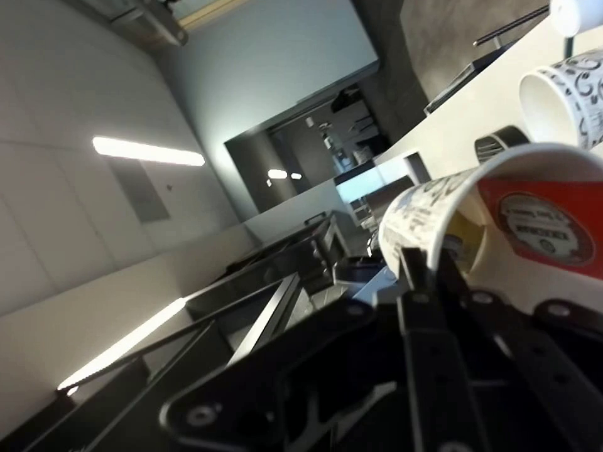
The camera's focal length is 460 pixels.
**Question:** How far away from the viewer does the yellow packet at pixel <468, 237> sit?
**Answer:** Approximately 24.9 cm.

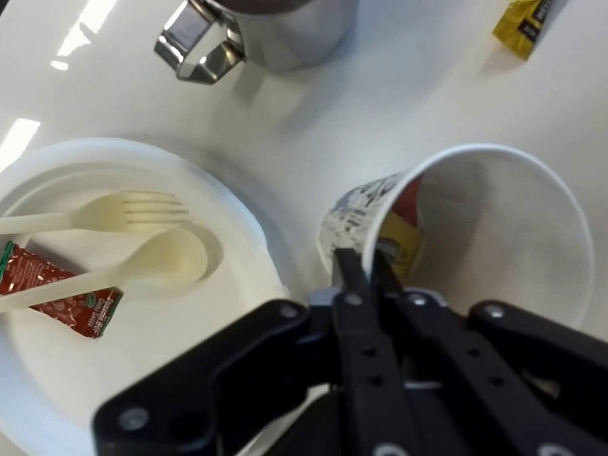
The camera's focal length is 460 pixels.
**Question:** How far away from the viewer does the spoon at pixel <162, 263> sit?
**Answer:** Approximately 27.9 cm.

